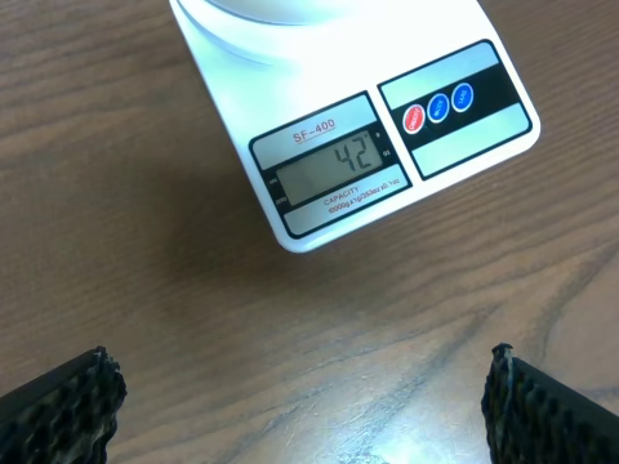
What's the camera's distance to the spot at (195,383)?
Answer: 0.208 m
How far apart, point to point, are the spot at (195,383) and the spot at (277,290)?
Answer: 0.062 m
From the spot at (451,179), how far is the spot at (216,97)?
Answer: 0.128 m
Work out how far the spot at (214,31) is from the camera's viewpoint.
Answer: 0.208 m
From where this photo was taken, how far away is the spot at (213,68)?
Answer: 0.215 m
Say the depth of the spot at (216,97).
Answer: 0.214 m
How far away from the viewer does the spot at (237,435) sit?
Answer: 0.204 m
